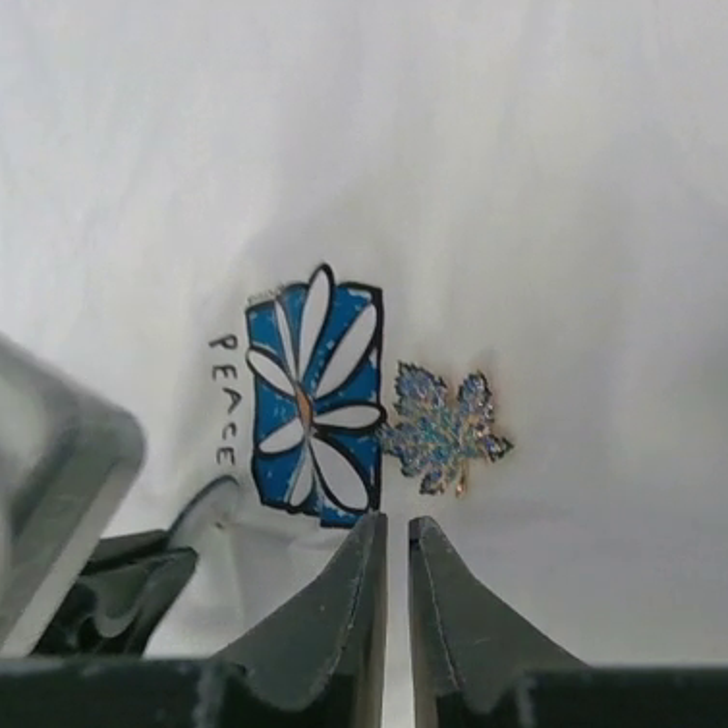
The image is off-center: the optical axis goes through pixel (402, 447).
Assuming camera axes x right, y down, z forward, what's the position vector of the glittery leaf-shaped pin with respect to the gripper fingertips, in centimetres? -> 1.4, -2.1, 6.4
